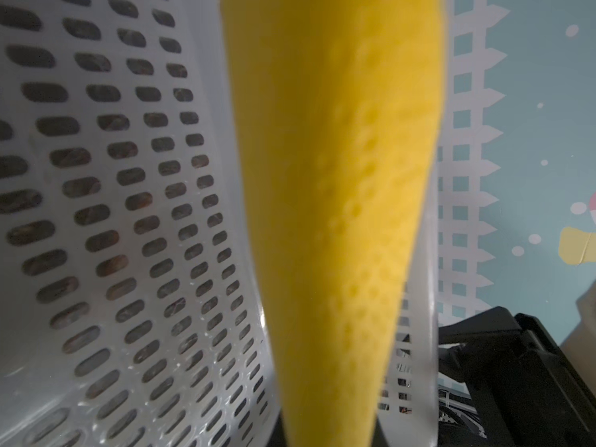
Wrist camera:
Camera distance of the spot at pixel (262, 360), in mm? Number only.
191
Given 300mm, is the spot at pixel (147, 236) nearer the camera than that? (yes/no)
Yes
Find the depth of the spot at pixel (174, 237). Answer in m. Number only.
0.127
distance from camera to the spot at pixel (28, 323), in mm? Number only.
93
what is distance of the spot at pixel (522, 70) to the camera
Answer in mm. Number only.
404
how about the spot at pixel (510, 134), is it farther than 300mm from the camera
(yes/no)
Yes
